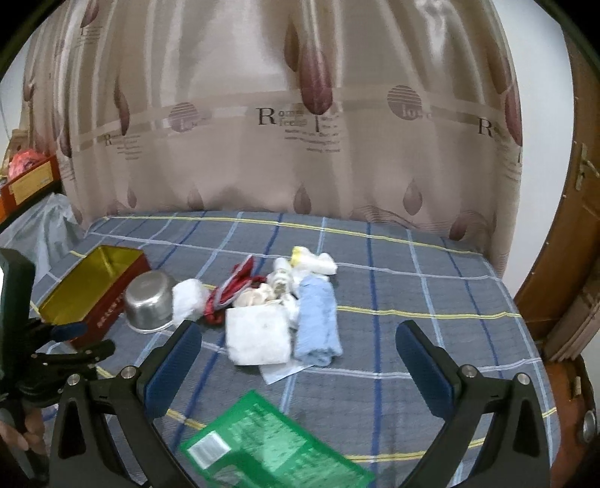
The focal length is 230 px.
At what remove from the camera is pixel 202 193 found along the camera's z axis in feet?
1.812

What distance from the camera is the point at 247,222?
1.767 feet

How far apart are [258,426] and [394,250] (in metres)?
0.430

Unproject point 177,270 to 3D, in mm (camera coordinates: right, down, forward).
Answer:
(-236, 30, 408)

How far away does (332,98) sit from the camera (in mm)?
355

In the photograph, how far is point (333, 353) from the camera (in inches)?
9.76

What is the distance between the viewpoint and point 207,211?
580 mm

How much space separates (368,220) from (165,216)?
56.2 centimetres

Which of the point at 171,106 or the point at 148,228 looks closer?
the point at 171,106

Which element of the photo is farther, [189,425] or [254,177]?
[254,177]

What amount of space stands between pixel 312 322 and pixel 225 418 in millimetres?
146

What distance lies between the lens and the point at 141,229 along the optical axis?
54.0 centimetres

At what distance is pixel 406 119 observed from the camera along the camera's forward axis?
1.286ft

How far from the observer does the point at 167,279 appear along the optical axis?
0.331 metres

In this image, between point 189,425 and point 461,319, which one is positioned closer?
point 189,425

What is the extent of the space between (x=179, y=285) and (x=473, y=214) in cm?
68.0

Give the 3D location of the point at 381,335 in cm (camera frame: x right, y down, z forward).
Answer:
(11.9, 11.4, 30.1)

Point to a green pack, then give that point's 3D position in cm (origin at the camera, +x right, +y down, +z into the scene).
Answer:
(263, 447), at (-2.8, 14.9, 13.2)
